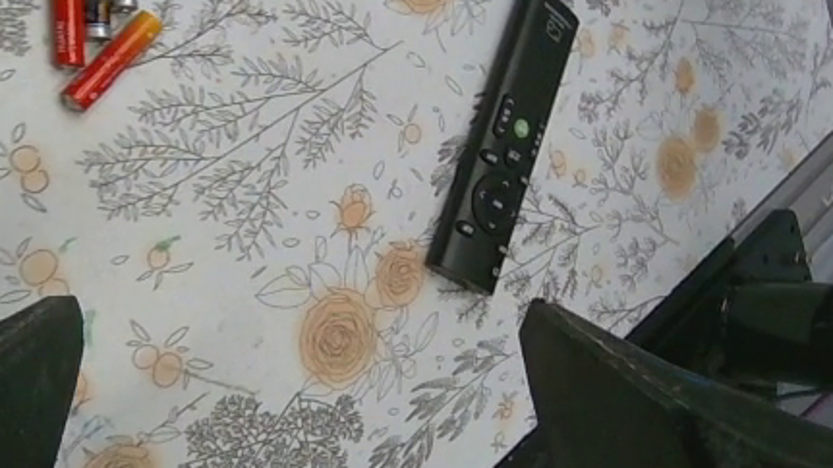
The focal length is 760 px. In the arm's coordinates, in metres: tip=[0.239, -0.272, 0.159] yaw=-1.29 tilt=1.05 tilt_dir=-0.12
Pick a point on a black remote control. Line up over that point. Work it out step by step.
Black remote control: at (507, 130)
Going straight down, the gripper lands at: (81, 289)
Error right in the image ≈ 0.194 m
Error up in the image ≈ 0.072 m
Image right, in the arm's axes = (cos(yaw), sin(yaw)) = (cos(-1.29), sin(-1.29)) = (0.277, -0.961)
Image up, in the arm's axes = (-sin(yaw), cos(yaw)) = (0.961, 0.277)
Move = error right × image right + error up × image up = 0.194 × (0.277, -0.961) + 0.072 × (0.961, 0.277) = (0.123, -0.166) m
Target = tip + move = (0.239, -0.272) + (0.123, -0.166) = (0.362, -0.438) m
Length of the move = √(0.123² + (-0.166)²) = 0.207 m
Lined up to begin with (within 0.02 m)? 0.207 ≥ 0.02, so no
